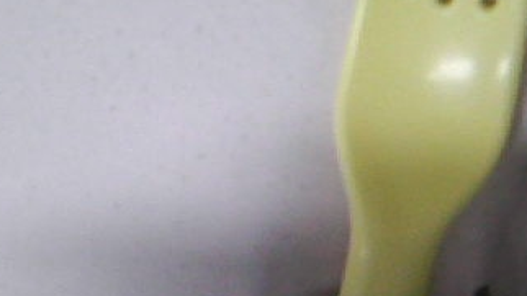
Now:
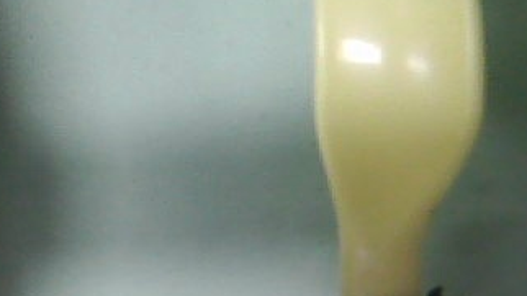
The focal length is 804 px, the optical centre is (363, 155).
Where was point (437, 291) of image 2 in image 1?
moved
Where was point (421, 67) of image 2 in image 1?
moved
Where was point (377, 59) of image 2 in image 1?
moved
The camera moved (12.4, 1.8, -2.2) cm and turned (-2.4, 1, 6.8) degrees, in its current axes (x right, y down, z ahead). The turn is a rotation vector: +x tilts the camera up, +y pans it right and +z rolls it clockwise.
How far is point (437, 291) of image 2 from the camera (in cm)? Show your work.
Same point in image 1: it moved, so can't triangulate
Depth by eye ≈ 13.6 cm
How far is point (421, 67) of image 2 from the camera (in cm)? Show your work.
Same point in image 1: it moved, so can't triangulate
Depth by eye ≈ 11.1 cm
